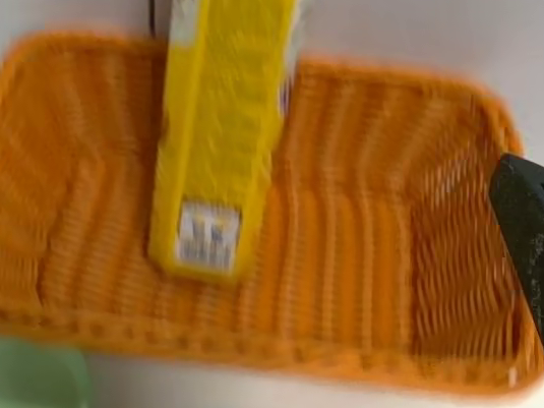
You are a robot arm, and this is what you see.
viewer distance to the surface at x=37, y=51 (cm): 38.5
camera range to the carton at x=237, y=69 (cm): 29.7
depth reading for the surface at x=382, y=199 (cm): 44.5
the surface at x=100, y=241/the surface at x=216, y=112 closer to camera: surface at x=216, y=112
estimated depth of the surface at x=292, y=58 (cm): 29.8
the surface at x=378, y=23 distance to camera (cm): 39.9
the surface at x=189, y=125 depth from viewpoint (cm): 31.5
